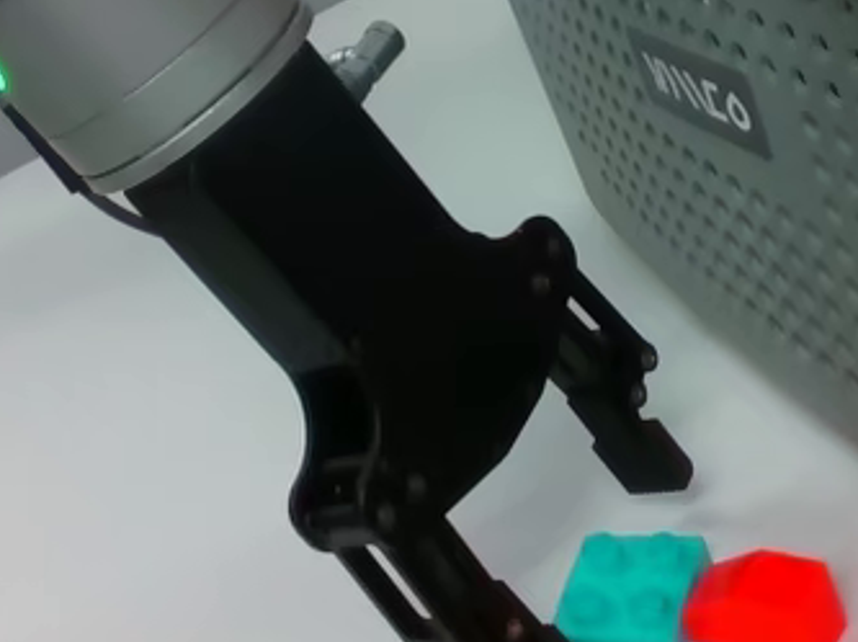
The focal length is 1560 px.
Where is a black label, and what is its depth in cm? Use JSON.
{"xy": [704, 91], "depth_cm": 34.3}
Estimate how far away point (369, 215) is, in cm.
30.5
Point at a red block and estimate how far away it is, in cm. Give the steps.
Pixel: (766, 607)
Opposite edges: (696, 587), (846, 626)
Size in the image = √((846 - 696)² + (626 - 587)²) = 155 px
Actual size ≈ 3.3 cm
Distance = focal length × actual size / size in the image = 1560 × 3.3 / 155 = 33.2 cm
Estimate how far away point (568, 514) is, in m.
0.400
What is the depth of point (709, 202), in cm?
37.4
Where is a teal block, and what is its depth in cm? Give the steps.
Pixel: (629, 586)
Opposite edges: (564, 596), (687, 601)
Size in the image = √((687 - 564)² + (601 - 596)²) = 123 px
Actual size ≈ 3.0 cm
Distance = focal length × actual size / size in the image = 1560 × 3.0 / 123 = 38.0 cm
